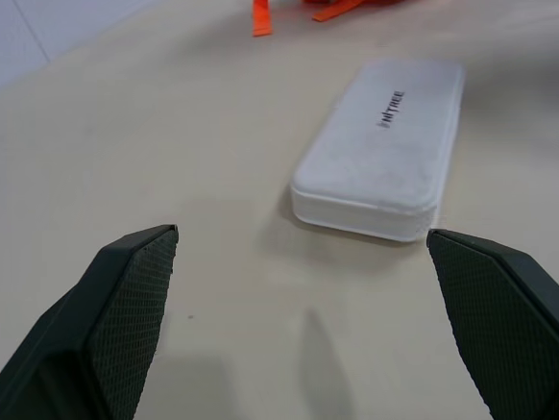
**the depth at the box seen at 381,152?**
Roughly 20.8cm.

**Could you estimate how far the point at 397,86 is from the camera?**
Roughly 25.8cm.

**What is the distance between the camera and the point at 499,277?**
Roughly 7.2cm.

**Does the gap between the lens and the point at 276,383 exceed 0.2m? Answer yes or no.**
No.

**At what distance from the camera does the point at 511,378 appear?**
Roughly 6.9cm.

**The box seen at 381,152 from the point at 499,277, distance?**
Roughly 14.3cm.

